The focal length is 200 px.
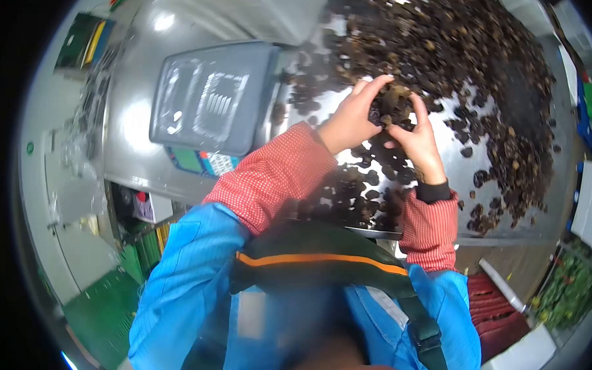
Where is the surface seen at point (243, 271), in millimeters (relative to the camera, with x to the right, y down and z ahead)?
(-61, 94, 203)

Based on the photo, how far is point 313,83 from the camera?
1.436 feet

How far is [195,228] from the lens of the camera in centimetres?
23.1

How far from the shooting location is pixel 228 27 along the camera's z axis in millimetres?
345

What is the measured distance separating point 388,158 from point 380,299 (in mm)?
348

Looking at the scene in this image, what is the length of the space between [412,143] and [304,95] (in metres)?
0.278

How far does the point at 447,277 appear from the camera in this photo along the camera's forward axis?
0.738ft

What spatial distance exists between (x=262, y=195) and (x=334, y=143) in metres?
0.126

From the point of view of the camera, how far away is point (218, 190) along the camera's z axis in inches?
11.49

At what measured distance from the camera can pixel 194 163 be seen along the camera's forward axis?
1.590 ft

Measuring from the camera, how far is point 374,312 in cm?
16.1

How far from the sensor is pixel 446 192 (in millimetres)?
261

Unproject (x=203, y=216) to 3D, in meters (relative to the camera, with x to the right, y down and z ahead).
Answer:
(-0.124, 0.040, 0.244)

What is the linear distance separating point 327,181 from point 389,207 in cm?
17.0

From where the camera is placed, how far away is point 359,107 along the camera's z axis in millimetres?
269

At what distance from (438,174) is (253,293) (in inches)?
11.72

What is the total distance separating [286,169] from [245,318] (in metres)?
0.200

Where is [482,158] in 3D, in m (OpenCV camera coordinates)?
(0.492, -0.075, 0.359)
